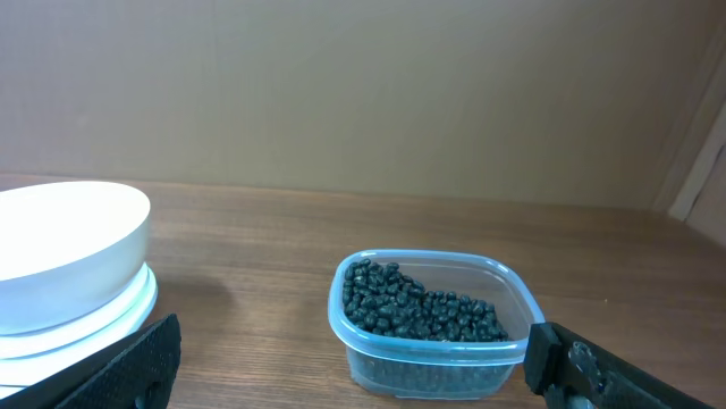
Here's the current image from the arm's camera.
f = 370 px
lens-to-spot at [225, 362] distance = 30.7 cm
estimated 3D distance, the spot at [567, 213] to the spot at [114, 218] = 64.6 cm
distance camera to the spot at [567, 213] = 61.4 cm
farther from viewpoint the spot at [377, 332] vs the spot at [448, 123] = The spot at [448, 123]
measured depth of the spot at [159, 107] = 58.3 cm
